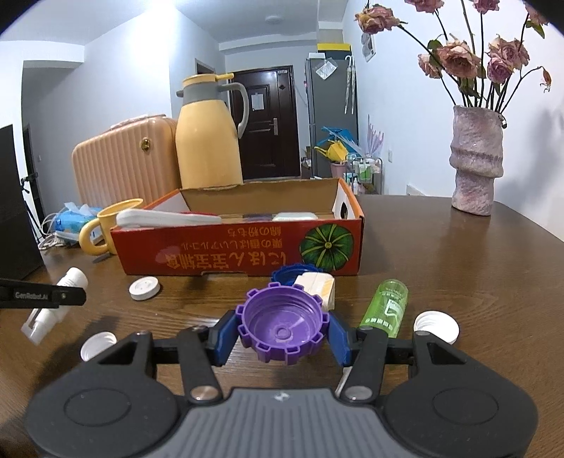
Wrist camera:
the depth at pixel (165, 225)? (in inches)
10.9 inches
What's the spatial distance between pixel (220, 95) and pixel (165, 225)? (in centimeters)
36.3 centimeters
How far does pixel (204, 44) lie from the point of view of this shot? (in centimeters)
284.1 centimeters
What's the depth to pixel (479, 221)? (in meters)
0.430 meters
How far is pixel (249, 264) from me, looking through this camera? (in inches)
11.8 inches
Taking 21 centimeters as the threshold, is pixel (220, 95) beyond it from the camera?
yep
